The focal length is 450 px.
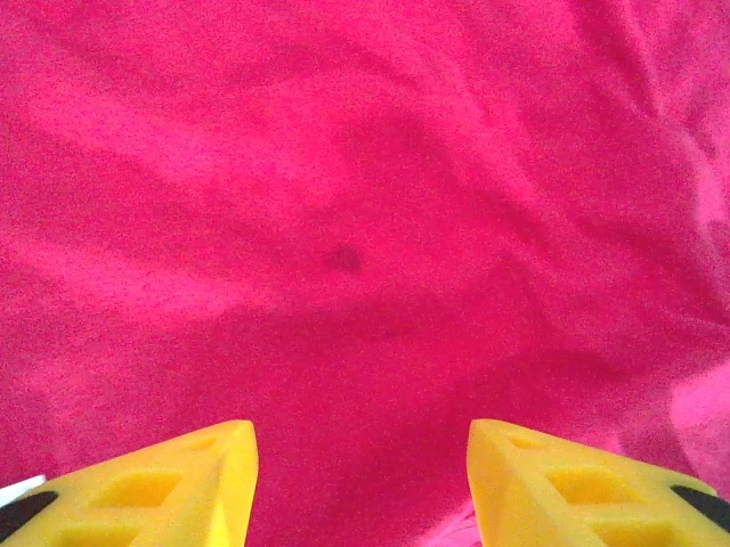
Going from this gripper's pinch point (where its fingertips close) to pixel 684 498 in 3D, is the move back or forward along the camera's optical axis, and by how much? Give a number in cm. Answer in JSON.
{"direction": "back", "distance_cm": 3.2}

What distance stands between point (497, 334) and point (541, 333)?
2.1cm

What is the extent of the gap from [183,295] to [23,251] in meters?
0.059

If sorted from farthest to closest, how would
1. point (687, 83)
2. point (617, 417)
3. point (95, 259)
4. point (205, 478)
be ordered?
point (687, 83) > point (617, 417) > point (95, 259) > point (205, 478)

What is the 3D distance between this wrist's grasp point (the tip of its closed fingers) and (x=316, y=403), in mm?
89

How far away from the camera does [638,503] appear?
2.36 inches

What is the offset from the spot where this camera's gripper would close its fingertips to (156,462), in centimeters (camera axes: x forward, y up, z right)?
(-2.1, 0.5, -3.3)

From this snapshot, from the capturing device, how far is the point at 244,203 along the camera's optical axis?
0.180m

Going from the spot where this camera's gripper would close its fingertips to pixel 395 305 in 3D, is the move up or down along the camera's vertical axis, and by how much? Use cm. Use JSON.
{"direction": "up", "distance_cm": 2.2}

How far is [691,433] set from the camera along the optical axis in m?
0.210

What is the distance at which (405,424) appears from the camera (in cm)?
18.4

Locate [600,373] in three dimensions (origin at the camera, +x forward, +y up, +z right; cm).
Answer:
(20.1, -4.4, 11.0)

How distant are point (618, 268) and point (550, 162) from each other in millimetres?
60

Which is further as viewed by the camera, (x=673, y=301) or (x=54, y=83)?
(x=673, y=301)

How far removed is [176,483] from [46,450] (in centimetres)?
12.7

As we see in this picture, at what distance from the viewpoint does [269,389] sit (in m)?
0.175

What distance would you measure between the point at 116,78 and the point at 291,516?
18.5cm

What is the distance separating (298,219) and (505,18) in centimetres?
14.1

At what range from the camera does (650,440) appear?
205 millimetres

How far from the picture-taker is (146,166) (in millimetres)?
173

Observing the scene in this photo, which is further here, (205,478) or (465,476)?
(465,476)

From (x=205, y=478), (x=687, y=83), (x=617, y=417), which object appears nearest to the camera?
(x=205, y=478)

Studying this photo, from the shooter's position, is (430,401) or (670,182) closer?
(430,401)

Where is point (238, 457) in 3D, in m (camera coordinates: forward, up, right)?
(0.081, -0.033, -0.022)

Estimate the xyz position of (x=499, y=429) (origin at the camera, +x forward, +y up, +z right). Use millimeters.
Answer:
(83, -29, 26)

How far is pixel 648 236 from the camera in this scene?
214 mm

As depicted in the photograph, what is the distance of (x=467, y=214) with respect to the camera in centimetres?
19.8
